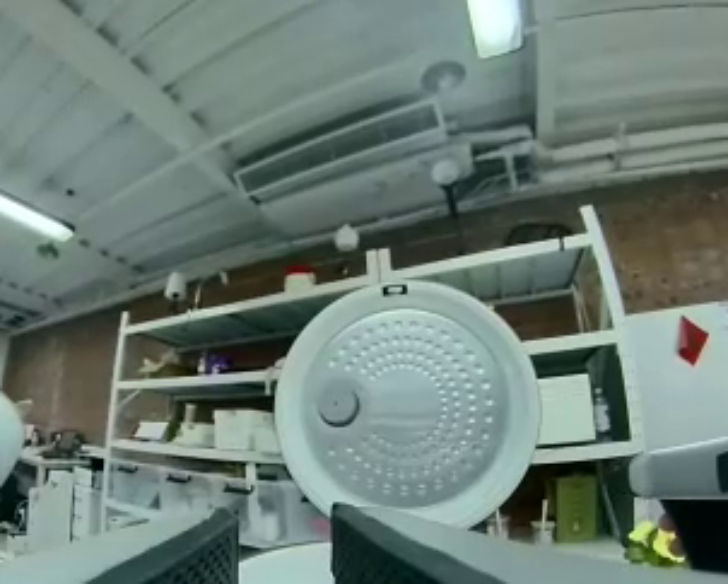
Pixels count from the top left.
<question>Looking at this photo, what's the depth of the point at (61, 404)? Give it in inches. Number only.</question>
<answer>124.8</answer>
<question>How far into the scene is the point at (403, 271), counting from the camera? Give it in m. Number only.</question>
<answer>1.751</answer>
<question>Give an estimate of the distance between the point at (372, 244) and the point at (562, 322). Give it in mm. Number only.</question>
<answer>1303</answer>
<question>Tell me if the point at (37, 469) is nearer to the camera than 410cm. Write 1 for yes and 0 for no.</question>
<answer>1</answer>
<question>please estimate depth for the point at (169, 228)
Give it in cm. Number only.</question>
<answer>292.1</answer>
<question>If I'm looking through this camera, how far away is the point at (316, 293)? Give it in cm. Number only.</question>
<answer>185.5</answer>
